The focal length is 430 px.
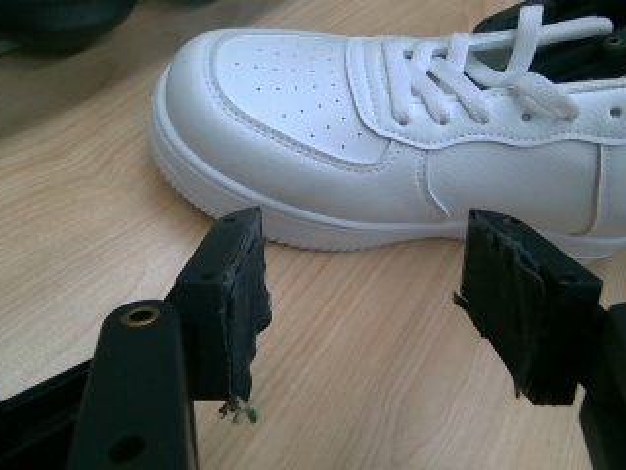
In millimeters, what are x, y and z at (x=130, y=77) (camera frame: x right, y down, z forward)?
(-92, -79, 215)

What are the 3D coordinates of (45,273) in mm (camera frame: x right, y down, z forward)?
(-101, 14, 162)

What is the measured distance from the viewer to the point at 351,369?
0.608 feet

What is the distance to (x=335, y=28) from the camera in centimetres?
29.0

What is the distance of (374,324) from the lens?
19.9 centimetres

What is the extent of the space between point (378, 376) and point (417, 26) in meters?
0.268

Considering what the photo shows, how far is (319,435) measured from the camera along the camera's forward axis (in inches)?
6.63

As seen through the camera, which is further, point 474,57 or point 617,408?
point 474,57

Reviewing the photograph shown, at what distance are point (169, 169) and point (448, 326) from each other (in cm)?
15.1

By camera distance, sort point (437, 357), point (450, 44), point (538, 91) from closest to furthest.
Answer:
point (538, 91) → point (450, 44) → point (437, 357)

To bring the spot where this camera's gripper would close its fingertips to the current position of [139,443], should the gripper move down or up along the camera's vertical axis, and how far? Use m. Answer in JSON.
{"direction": "down", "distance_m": 0.022}

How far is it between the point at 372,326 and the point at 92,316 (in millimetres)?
117

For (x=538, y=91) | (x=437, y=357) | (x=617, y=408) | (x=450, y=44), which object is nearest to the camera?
(x=617, y=408)

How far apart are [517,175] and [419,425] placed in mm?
114

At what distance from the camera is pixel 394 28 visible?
0.313m

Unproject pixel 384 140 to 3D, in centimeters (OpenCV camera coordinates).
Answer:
(2.7, -3.6, 16.1)

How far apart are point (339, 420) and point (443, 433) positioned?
5.0 centimetres

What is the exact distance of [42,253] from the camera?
0.541 ft

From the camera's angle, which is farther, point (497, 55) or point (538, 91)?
point (497, 55)

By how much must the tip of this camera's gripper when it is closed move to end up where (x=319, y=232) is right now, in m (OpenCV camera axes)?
(-0.009, -0.003, 0.073)

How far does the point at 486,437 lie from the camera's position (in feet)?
0.630

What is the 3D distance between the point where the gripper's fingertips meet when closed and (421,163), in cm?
6.8

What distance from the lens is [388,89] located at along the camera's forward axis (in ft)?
0.541

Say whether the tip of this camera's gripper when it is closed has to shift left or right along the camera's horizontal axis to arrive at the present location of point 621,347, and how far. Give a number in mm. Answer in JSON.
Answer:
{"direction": "right", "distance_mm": 34}

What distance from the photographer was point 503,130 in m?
0.160

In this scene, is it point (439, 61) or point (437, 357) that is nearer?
point (439, 61)

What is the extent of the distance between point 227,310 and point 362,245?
0.132 metres
